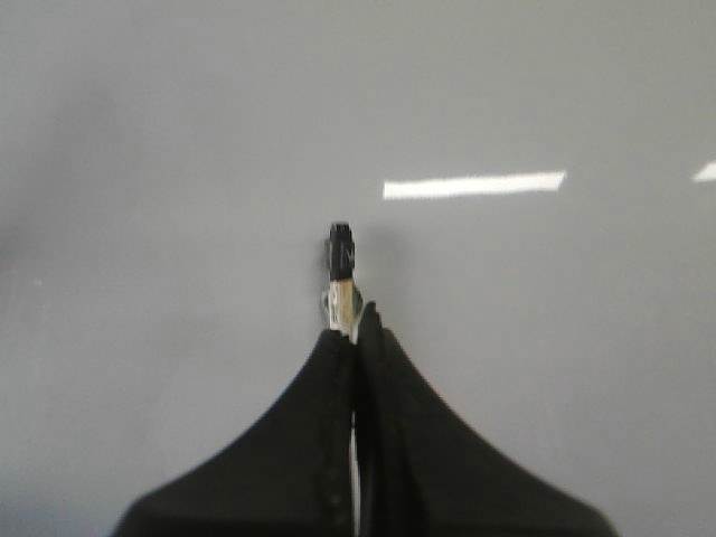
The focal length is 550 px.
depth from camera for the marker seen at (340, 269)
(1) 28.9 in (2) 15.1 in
2
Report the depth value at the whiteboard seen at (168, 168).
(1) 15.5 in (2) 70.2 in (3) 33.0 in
1
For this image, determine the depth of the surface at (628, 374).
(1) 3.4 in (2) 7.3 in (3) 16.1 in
3
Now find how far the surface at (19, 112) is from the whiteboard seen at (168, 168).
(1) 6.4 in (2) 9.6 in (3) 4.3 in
3
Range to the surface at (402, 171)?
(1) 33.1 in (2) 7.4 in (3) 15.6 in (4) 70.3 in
3
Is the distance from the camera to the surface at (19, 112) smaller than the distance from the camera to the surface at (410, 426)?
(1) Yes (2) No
2
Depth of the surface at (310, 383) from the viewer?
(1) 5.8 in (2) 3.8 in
2
